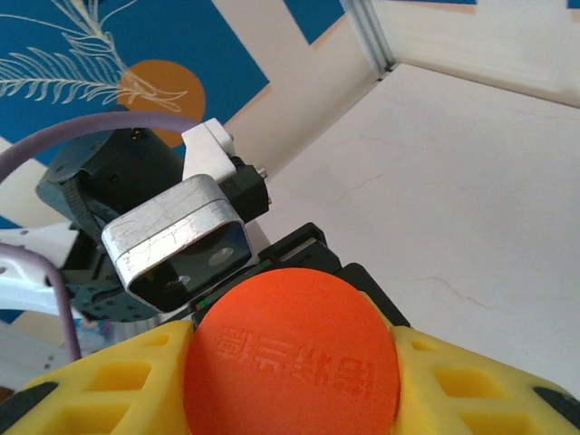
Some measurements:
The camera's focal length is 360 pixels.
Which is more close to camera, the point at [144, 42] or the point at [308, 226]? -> point at [308, 226]
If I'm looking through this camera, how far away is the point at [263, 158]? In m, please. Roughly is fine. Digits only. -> 0.80
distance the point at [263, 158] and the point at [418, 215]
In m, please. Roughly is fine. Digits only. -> 0.40
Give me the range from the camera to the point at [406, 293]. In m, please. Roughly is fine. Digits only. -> 0.45
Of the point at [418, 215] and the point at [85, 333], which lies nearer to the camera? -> point at [418, 215]
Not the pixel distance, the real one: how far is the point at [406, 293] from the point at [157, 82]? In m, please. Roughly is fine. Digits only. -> 0.54
